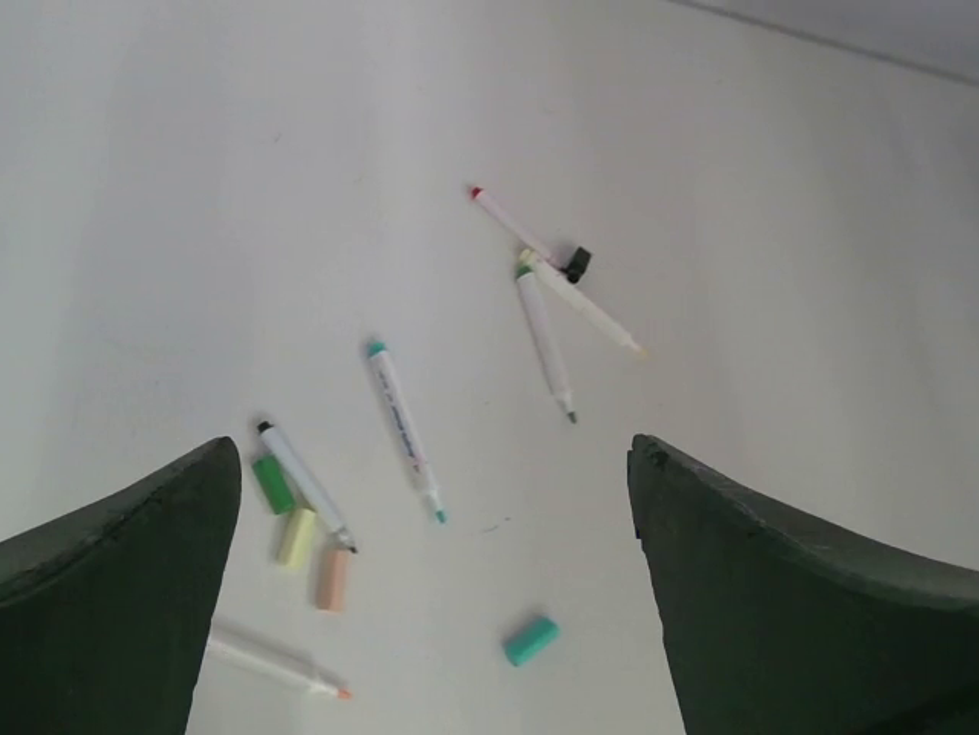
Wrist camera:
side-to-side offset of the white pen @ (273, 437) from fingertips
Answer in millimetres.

Left by 89 millimetres.

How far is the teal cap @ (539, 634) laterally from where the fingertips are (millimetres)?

Right by 56 millimetres.

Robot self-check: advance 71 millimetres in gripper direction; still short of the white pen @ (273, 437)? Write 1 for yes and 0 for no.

1

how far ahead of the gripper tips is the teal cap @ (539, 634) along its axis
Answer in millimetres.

36 millimetres.

